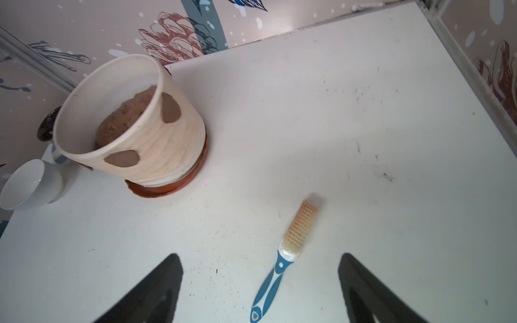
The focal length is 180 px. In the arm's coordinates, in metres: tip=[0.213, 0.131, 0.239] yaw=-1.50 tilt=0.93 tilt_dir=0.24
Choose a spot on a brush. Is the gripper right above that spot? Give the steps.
Brush: at (291, 243)
Going straight down, the gripper lands at: (290, 257)
Gap right in the image ≈ 0.004 m
Gap up in the image ≈ 0.018 m
Image right, in the arm's axes = (cos(yaw), sin(yaw)) = (cos(-1.50), sin(-1.50)) = (0.071, -0.997)
Image up, in the arm's axes = (-sin(yaw), cos(yaw)) = (0.997, 0.071)
Move = gap right · image right + gap up · image up = 0.004 · (0.071, -0.997) + 0.018 · (0.997, 0.071) = (0.018, -0.003) m
New position = tip + move = (0.213, 0.131) + (0.018, -0.003) = (0.231, 0.128) m
Length of the move = √(0.018² + (-0.003)²) = 0.018 m
Lined up (within 0.02 m)? 0.018 < 0.02, so yes
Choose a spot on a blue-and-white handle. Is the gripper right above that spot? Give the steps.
Blue-and-white handle: at (266, 293)
Going straight down, the gripper lands at: (290, 257)
Gap right in the image ≈ -0.040 m
Gap up in the image ≈ -0.047 m
Image right, in the arm's axes = (cos(yaw), sin(yaw)) = (cos(-1.50), sin(-1.50)) = (0.071, -0.997)
Image up, in the arm's axes = (-sin(yaw), cos(yaw)) = (0.997, 0.071)
Move = gap right · image right + gap up · image up = -0.040 · (0.071, -0.997) + (-0.047) · (0.997, 0.071) = (-0.050, 0.037) m
New position = tip + move = (0.213, 0.131) + (-0.050, 0.037) = (0.163, 0.168) m
Length of the move = √((-0.050)² + 0.037²) = 0.062 m
Lined up (within 0.02 m)? 0.062 ≥ 0.02, so no
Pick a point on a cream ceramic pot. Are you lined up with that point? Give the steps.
Cream ceramic pot: at (155, 153)
Going straight down, the gripper lands at: (290, 257)
Gap right in the image ≈ -0.201 m
Gap up in the image ≈ 0.140 m
Image right, in the arm's axes = (cos(yaw), sin(yaw)) = (cos(-1.50), sin(-1.50)) = (0.071, -0.997)
Image up, in the arm's axes = (-sin(yaw), cos(yaw)) = (0.997, 0.071)
Move = gap right · image right + gap up · image up = -0.201 · (0.071, -0.997) + 0.140 · (0.997, 0.071) = (0.125, 0.210) m
New position = tip + move = (0.213, 0.131) + (0.125, 0.210) = (0.338, 0.341) m
Length of the move = √(0.125² + 0.210²) = 0.244 m
Lined up (within 0.02 m)? 0.244 ≥ 0.02, so no
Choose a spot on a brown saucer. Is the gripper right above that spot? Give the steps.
Brown saucer: at (146, 192)
Going straight down, the gripper lands at: (290, 257)
Gap right in the image ≈ -0.310 m
Gap up in the image ≈ 0.116 m
Image right, in the arm's axes = (cos(yaw), sin(yaw)) = (cos(-1.50), sin(-1.50)) = (0.071, -0.997)
Image up, in the arm's axes = (-sin(yaw), cos(yaw)) = (0.997, 0.071)
Move = gap right · image right + gap up · image up = -0.310 · (0.071, -0.997) + 0.116 · (0.997, 0.071) = (0.094, 0.317) m
New position = tip + move = (0.213, 0.131) + (0.094, 0.317) = (0.307, 0.448) m
Length of the move = √(0.094² + 0.317²) = 0.331 m
Lined up (within 0.02 m)? 0.331 ≥ 0.02, so no
